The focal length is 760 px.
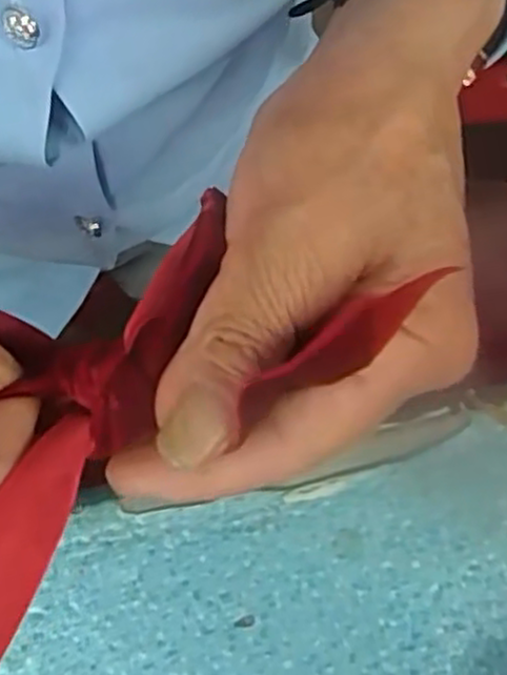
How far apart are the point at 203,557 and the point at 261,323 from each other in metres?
0.112

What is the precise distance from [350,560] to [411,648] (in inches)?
1.17

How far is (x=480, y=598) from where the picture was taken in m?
0.261

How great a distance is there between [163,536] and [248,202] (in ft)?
0.411

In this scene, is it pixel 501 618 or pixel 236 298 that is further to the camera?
pixel 501 618

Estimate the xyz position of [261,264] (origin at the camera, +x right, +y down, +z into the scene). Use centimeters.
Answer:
(0.1, -1.7, 16.8)

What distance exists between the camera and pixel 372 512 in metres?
0.260

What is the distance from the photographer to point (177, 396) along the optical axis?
169 mm

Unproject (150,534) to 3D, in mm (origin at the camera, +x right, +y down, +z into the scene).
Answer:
(-34, 60, 253)

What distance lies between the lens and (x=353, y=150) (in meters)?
0.167

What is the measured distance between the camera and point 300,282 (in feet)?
0.551

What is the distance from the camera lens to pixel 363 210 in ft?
0.548

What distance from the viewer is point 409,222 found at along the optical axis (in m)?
0.170

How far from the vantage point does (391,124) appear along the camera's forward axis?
6.63 inches

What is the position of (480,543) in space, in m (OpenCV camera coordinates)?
(0.069, 0.061, 0.262)

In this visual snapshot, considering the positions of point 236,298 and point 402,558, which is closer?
point 236,298

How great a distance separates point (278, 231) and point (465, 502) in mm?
135

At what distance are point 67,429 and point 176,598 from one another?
0.100 m

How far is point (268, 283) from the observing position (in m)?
0.168

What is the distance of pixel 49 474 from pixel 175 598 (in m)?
0.099

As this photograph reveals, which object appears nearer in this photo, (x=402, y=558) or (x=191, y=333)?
(x=191, y=333)
